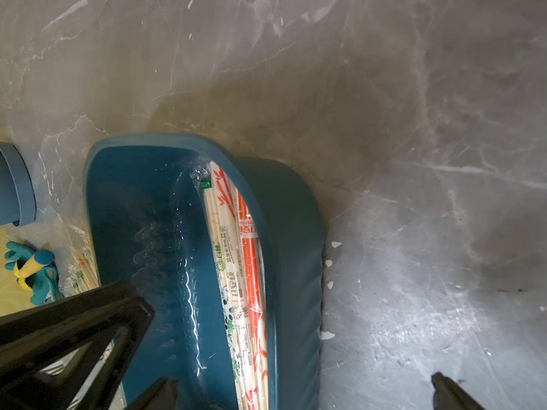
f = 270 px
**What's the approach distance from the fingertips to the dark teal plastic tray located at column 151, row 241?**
129 mm

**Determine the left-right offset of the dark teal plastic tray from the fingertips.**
117 mm left

